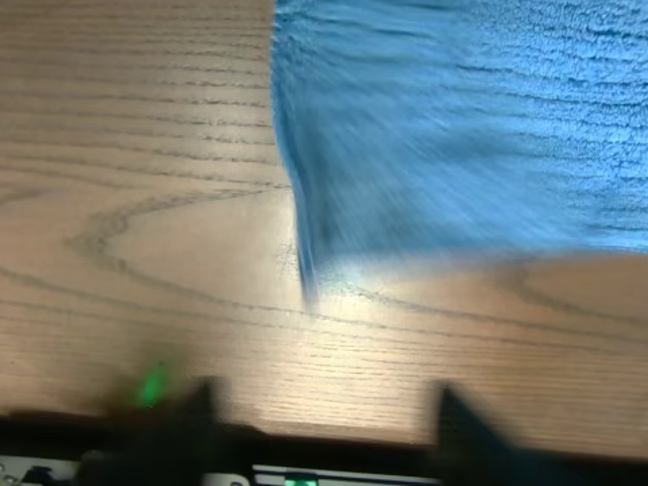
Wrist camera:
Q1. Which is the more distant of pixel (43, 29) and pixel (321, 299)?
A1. pixel (321, 299)

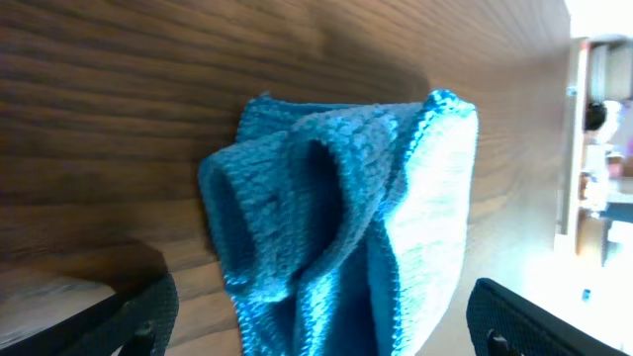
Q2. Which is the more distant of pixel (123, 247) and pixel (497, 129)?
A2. pixel (497, 129)

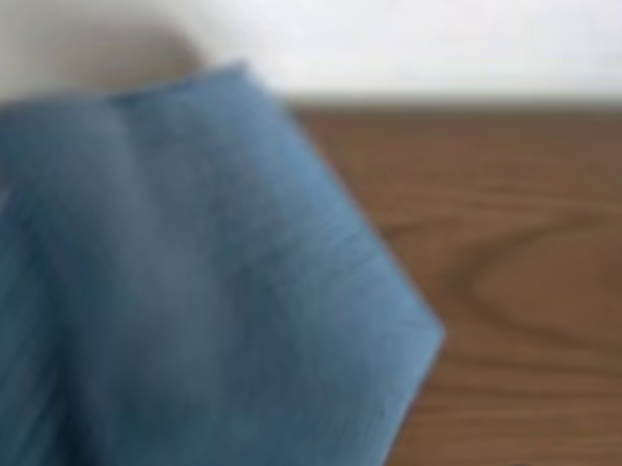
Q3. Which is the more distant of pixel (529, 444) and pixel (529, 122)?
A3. pixel (529, 122)

